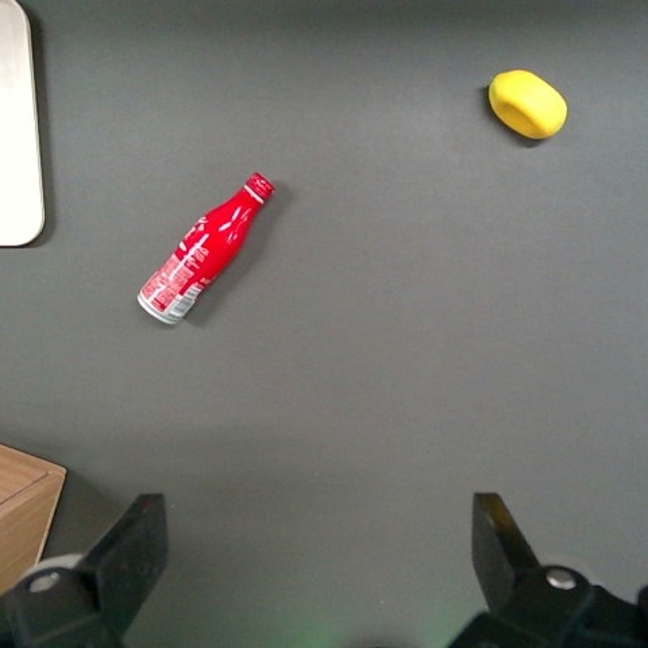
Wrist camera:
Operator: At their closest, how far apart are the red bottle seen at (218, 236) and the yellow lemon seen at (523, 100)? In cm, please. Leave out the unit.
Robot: 24.3
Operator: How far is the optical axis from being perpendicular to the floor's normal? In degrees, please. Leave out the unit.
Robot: 82
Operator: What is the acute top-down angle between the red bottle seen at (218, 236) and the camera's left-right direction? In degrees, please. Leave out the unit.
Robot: 48
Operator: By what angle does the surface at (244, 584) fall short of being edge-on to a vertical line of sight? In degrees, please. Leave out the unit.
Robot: 90
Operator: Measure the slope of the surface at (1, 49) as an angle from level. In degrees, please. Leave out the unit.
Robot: 1
